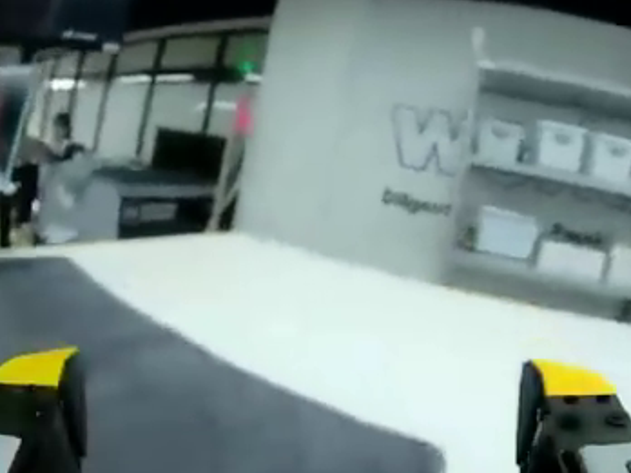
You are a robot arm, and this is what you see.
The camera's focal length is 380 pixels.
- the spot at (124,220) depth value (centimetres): 231
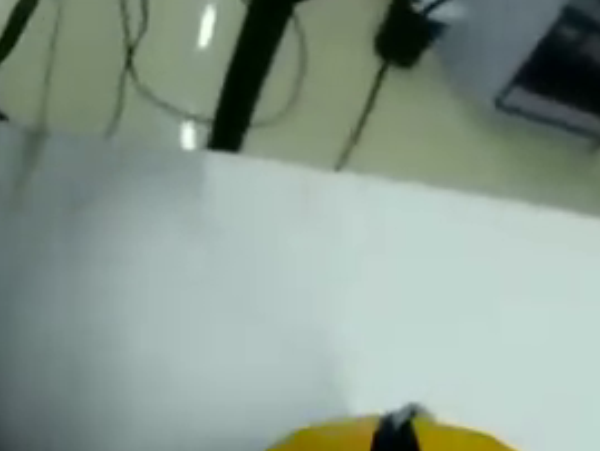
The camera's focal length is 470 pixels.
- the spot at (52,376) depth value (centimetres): 13
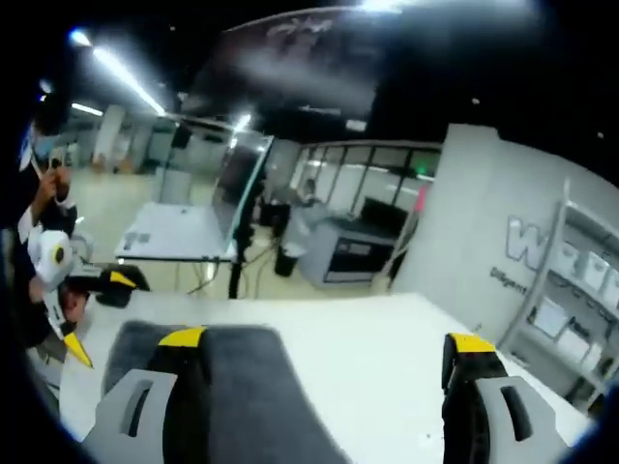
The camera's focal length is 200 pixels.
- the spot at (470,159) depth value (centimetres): 196
